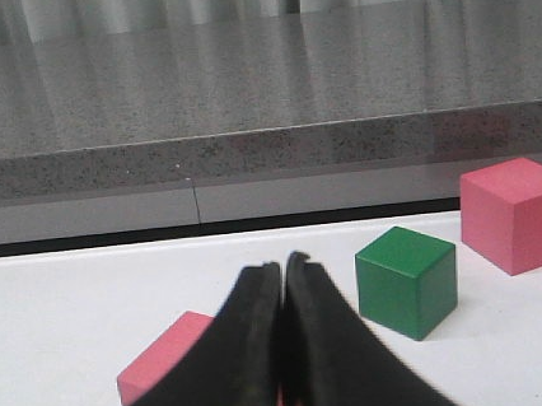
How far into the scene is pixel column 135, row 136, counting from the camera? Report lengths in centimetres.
56

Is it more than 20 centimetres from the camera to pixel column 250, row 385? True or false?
False

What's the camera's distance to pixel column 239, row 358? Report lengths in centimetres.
8

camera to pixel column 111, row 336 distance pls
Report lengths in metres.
0.47

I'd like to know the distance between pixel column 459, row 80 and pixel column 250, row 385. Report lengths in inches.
22

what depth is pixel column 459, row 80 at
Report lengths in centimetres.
58

